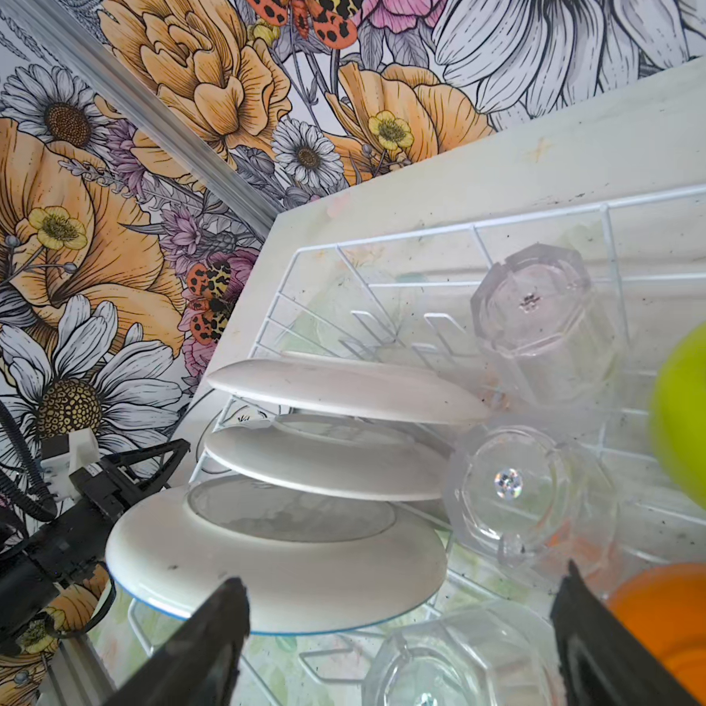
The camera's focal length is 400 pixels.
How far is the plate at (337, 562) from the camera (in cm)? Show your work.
Physical span: about 17.5 cm
Opposite edges: (113, 529), (437, 589)
Apparent span = sqrt((437 - 113)^2 + (589 - 529)^2) = 330 px
Depth = focal length * physical span / apparent span = 400 * 17.5 / 330 = 21.2 cm
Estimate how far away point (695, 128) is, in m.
0.33
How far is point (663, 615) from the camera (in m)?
0.16
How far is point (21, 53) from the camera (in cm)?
53.7
